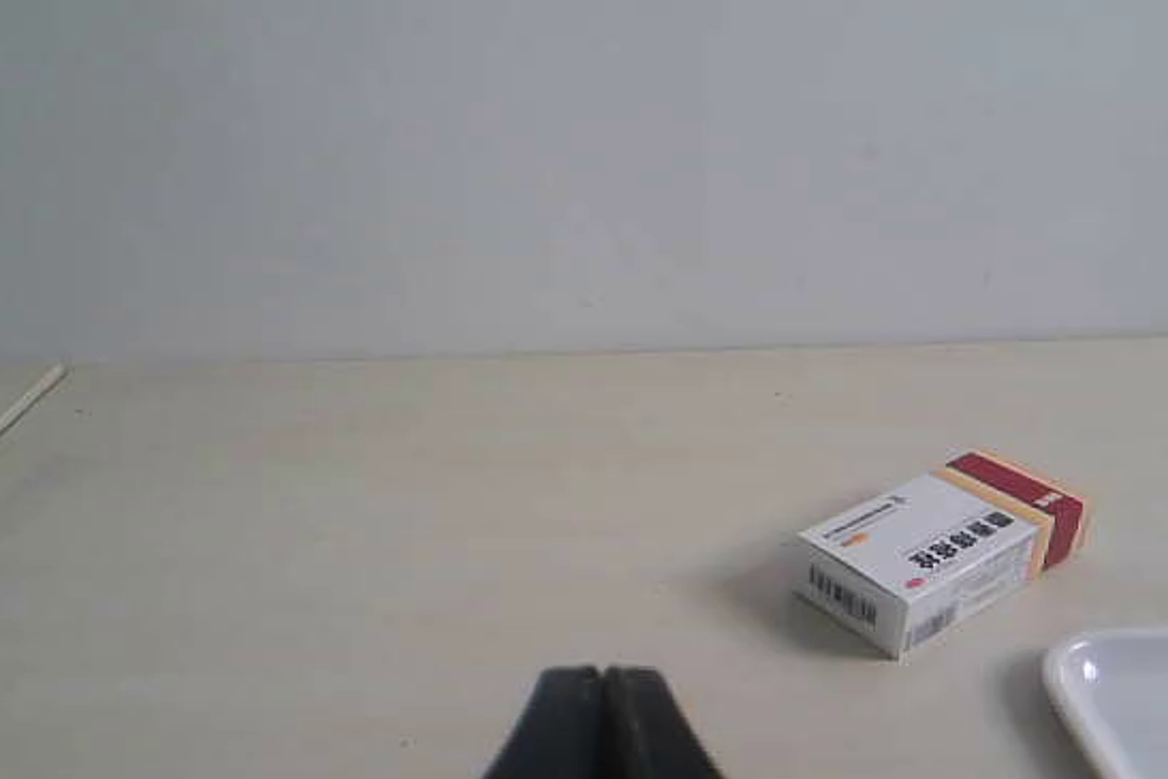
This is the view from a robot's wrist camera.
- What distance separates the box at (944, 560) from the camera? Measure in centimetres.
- Approximately 42.1 centimetres.
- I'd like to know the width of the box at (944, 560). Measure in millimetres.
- Looks like 64 millimetres.
